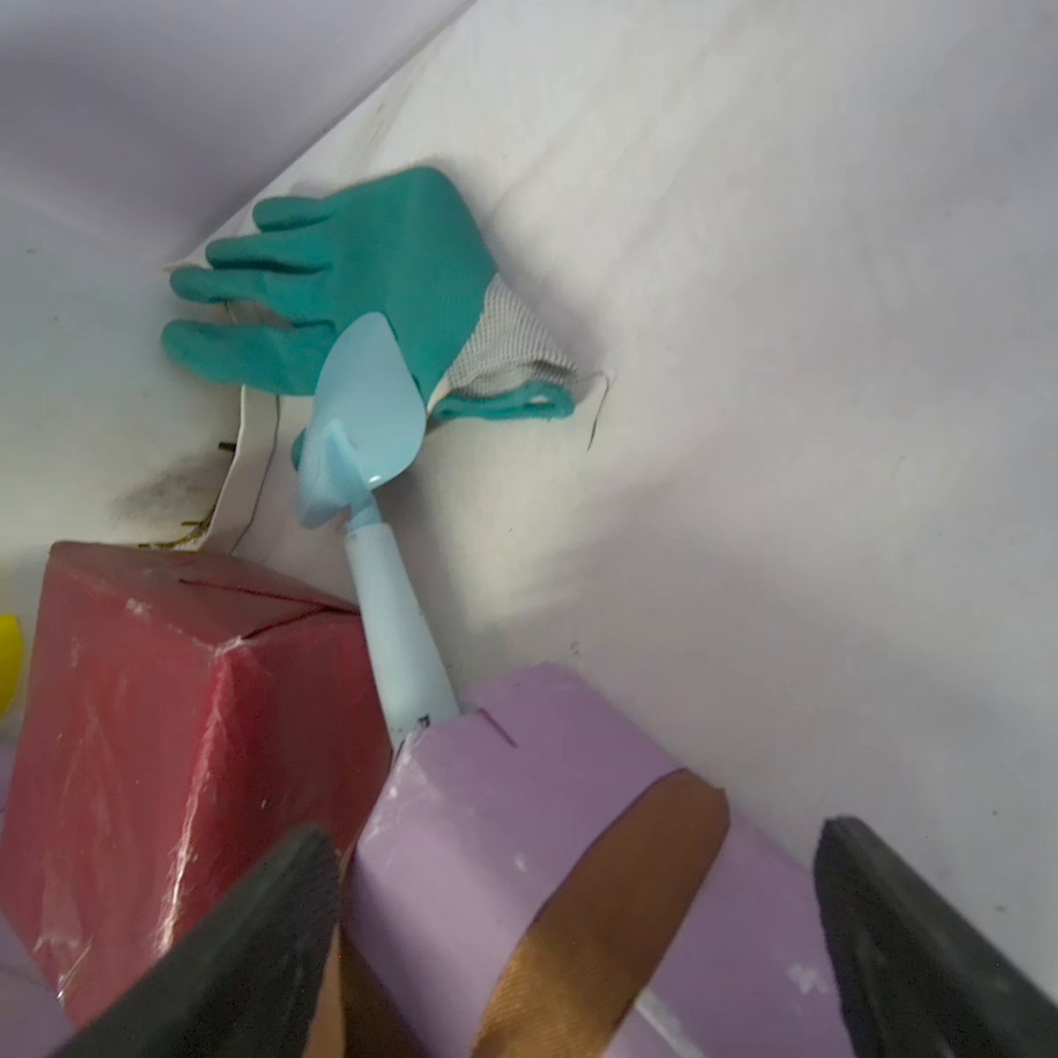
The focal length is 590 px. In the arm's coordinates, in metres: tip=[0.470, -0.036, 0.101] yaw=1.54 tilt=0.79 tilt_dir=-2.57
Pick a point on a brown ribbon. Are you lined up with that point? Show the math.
Brown ribbon: at (605, 927)
Where the gripper would land if lowered vertically: (723, 754)
Error right in the image ~ -0.002 m
Error up in the image ~ -0.017 m
Image right, in the arm's axes = (cos(yaw), sin(yaw)) = (cos(1.54), sin(1.54)) = (0.031, 1.000)
Image up, in the arm's axes = (-sin(yaw), cos(yaw)) = (-1.000, 0.031)
Move = error right * image right + error up * image up = -0.002 * (0.031, 1.000) + (-0.017) * (-1.000, 0.031) = (0.017, -0.003) m
Target = tip + move = (0.470, -0.036) + (0.017, -0.003) = (0.487, -0.039) m
Length of the move = sqrt(0.017**2 + (-0.003)**2) = 0.017 m
Lined up (within 0.02 m)? 0.017 < 0.02, so yes
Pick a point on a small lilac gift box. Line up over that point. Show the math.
Small lilac gift box: at (475, 806)
Where the gripper would land if lowered vertically: (723, 754)
Error right in the image ~ -0.030 m
Error up in the image ~ -0.001 m
Image right, in the arm's axes = (cos(yaw), sin(yaw)) = (cos(1.54), sin(1.54)) = (0.031, 1.000)
Image up, in the arm's axes = (-sin(yaw), cos(yaw)) = (-1.000, 0.031)
Move = error right * image right + error up * image up = -0.030 * (0.031, 1.000) + (-0.001) * (-1.000, 0.031) = (0.000, -0.030) m
Target = tip + move = (0.470, -0.036) + (0.000, -0.030) = (0.470, -0.066) m
Length of the move = sqrt(0.000**2 + (-0.030)**2) = 0.030 m
Lined up before moving (within 0.02 m)? 0.030 >= 0.02, so no
